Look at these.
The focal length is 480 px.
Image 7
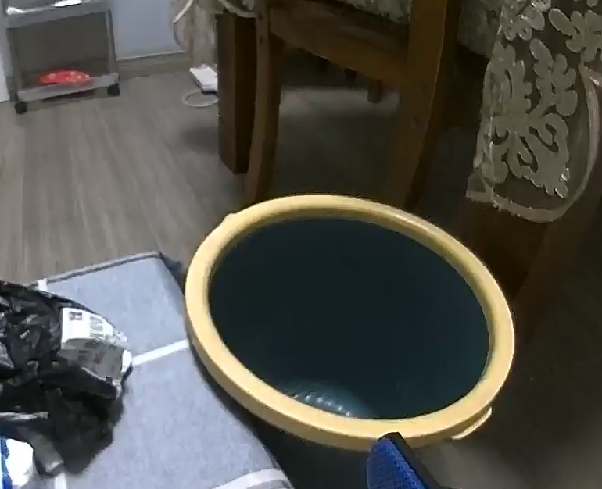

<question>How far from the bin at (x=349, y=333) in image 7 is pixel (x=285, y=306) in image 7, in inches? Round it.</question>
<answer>3</answer>
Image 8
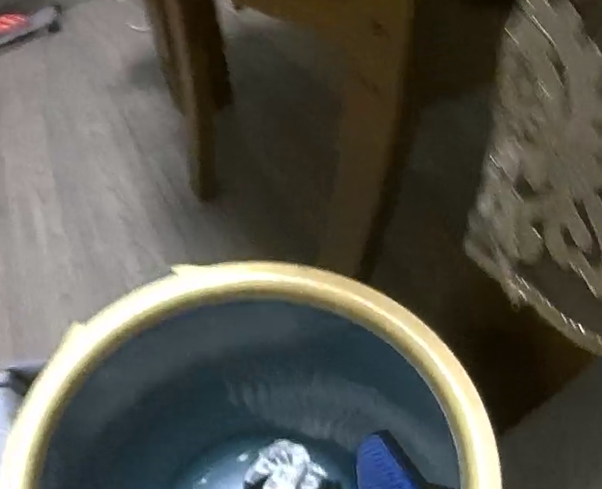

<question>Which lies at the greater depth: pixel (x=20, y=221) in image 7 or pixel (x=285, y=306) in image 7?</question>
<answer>pixel (x=20, y=221) in image 7</answer>
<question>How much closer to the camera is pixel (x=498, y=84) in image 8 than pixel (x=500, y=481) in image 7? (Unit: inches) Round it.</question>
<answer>13</answer>
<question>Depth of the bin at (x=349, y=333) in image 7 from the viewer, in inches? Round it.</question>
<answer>21</answer>
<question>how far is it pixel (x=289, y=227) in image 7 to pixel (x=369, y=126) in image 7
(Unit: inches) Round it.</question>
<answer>39</answer>
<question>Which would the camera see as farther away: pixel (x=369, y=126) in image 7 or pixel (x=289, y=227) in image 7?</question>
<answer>pixel (x=369, y=126) in image 7</answer>
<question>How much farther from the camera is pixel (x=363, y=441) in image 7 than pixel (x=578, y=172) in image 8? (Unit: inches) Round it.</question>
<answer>4</answer>
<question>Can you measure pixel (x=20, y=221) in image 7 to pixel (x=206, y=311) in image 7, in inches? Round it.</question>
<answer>27</answer>
